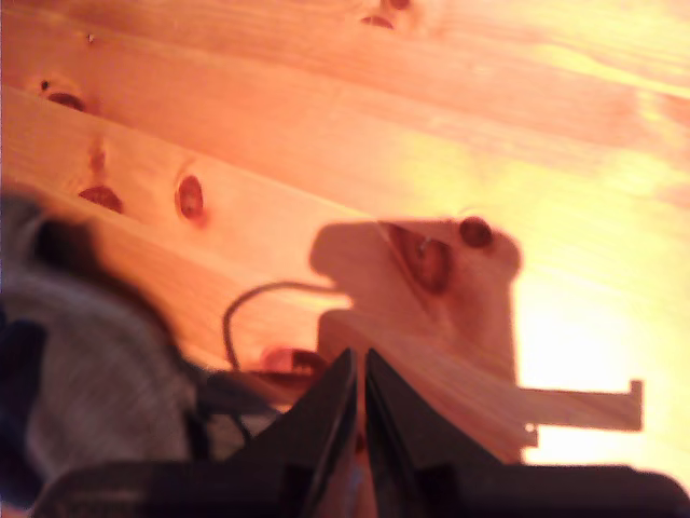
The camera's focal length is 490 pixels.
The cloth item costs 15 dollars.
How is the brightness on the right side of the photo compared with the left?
Much brighter, overexposed in places

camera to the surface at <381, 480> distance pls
About 10.2 centimeters.

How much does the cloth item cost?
The cloth item costs 15 dollars.

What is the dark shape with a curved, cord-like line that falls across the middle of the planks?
Shadow

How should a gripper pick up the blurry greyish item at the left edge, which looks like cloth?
Pinch a fold gently and lift

